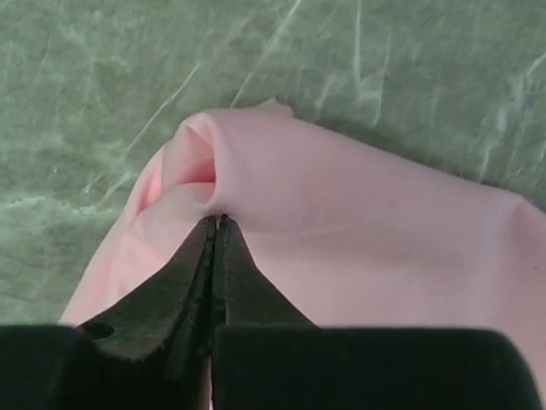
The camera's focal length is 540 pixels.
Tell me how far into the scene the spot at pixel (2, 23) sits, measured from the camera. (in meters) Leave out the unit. 0.166
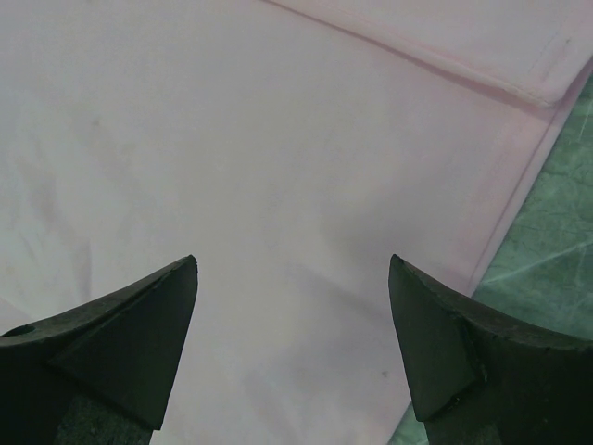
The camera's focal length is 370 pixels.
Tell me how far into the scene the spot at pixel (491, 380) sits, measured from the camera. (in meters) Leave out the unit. 0.066
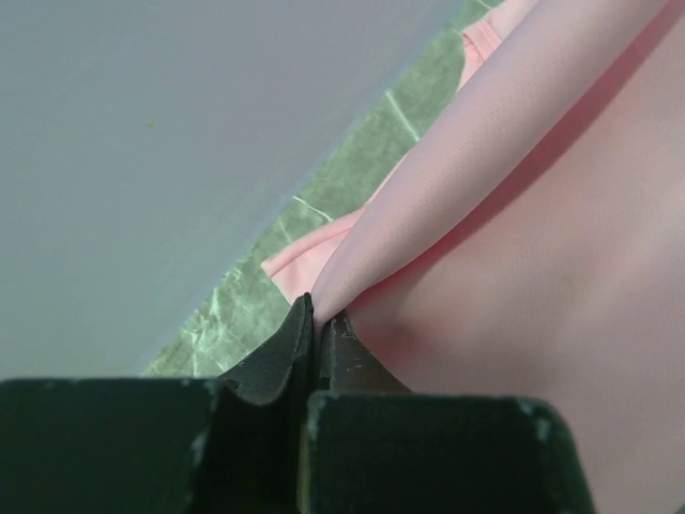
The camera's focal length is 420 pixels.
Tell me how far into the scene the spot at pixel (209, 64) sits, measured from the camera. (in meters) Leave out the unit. 0.205
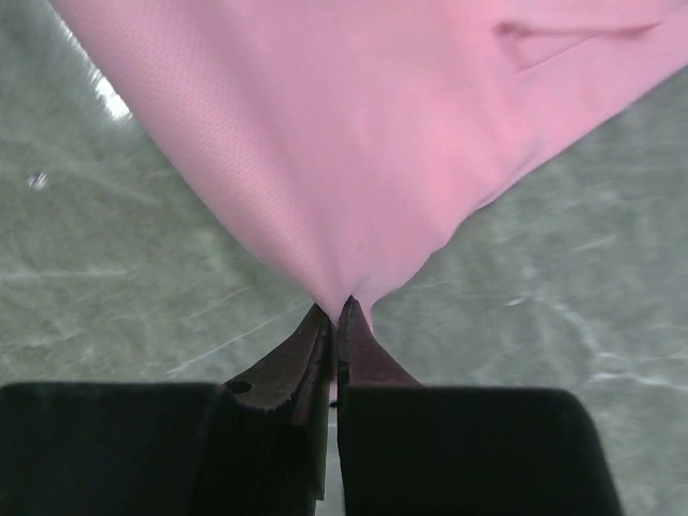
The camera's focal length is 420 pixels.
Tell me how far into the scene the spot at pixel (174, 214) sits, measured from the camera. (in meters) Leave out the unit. 0.212
